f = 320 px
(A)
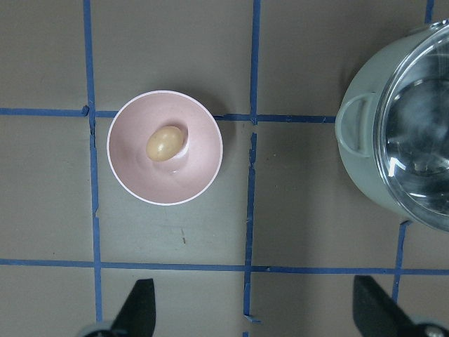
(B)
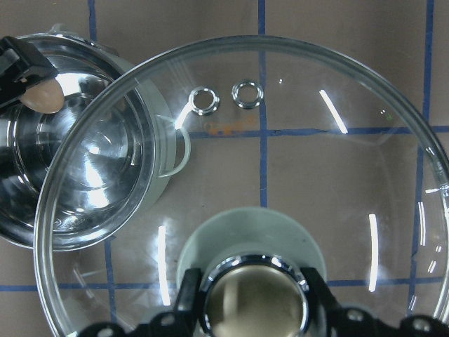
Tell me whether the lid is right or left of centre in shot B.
right

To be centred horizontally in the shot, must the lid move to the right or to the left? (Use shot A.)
left

